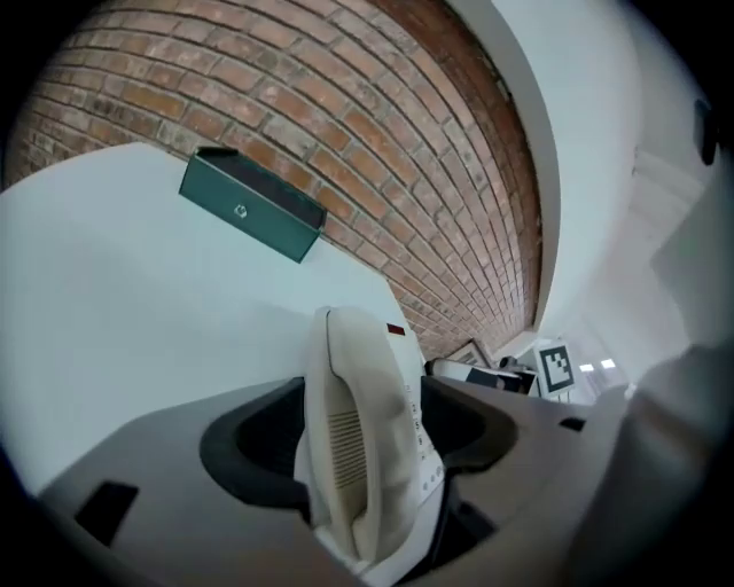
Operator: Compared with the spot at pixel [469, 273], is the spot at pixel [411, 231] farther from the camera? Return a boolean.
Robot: false
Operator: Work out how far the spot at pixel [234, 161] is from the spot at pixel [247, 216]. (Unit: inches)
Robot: 5.9 inches
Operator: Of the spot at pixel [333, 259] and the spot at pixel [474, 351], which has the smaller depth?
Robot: the spot at pixel [333, 259]
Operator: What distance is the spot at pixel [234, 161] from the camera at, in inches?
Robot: 9.1 inches
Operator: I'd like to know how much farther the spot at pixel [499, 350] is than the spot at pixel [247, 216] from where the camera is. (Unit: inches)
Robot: 72.7 inches
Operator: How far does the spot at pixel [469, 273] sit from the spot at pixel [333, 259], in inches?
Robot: 25.0 inches
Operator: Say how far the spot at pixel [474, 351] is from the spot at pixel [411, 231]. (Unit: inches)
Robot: 51.6 inches
